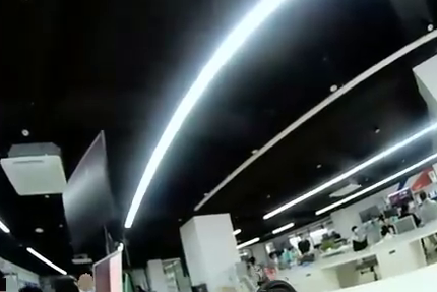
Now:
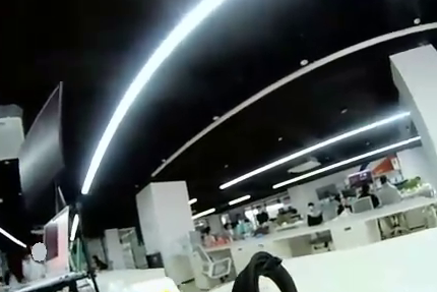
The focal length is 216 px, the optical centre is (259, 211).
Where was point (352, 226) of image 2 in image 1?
[396, 249]
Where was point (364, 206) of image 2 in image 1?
[406, 225]
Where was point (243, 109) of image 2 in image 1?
[280, 140]
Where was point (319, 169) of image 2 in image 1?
[360, 191]
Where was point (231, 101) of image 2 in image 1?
[267, 133]
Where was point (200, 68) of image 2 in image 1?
[234, 103]
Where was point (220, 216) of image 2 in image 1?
[264, 245]
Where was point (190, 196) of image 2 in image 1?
[234, 227]
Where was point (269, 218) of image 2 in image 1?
[313, 245]
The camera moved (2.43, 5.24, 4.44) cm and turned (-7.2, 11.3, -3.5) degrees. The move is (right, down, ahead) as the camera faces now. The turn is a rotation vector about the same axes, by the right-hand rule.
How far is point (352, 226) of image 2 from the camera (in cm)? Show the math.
In image 1: (396, 249)
Lens distortion: too large to triangulate
Depth by eye ≈ 208.1 cm
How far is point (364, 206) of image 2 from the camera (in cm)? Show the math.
In image 1: (406, 225)
Lens distortion: too large to triangulate
Depth by eye ≈ 368.3 cm
